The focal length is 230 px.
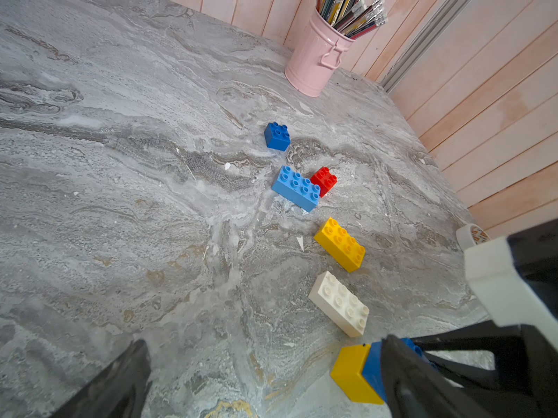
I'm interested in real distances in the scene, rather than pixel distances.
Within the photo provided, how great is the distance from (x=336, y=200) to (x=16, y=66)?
40.5cm

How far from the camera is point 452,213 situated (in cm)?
54.0

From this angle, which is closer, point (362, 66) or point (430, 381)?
point (430, 381)

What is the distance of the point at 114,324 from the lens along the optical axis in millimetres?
167

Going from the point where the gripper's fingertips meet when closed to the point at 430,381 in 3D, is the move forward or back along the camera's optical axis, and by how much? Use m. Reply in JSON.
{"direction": "back", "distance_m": 0.023}

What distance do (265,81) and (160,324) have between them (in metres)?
0.411

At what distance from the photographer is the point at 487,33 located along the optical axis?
23.70 inches

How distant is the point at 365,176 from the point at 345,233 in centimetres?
18.2

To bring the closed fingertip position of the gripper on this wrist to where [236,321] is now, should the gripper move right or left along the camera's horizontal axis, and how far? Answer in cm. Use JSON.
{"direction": "left", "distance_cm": 3.4}

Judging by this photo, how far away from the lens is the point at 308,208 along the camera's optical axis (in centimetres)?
32.2

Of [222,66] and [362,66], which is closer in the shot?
[222,66]

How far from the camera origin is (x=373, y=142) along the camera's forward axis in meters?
0.531

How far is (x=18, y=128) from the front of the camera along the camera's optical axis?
7.91 inches

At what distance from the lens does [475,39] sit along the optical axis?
62.1 centimetres

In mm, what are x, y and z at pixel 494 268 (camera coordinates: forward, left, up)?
(113, -98, -26)

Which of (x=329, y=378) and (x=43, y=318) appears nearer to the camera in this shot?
(x=43, y=318)

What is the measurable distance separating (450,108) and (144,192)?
779 mm

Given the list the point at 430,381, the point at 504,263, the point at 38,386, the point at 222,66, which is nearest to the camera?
the point at 430,381

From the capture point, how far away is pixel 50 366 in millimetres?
141

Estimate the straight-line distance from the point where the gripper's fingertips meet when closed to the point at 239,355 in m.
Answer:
0.126

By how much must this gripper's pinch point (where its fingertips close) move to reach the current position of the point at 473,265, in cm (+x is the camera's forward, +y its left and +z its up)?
(2.7, -10.1, 2.6)

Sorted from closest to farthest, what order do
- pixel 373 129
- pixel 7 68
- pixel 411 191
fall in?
1. pixel 7 68
2. pixel 411 191
3. pixel 373 129

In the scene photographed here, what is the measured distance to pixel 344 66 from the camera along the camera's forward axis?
693 millimetres

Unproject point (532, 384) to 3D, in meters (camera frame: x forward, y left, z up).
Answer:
(0.146, -0.149, -0.097)

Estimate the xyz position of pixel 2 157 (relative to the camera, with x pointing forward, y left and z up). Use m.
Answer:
(0.184, 0.233, 0.041)

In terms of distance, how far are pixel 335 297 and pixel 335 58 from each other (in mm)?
400

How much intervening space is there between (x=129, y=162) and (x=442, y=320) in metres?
0.446
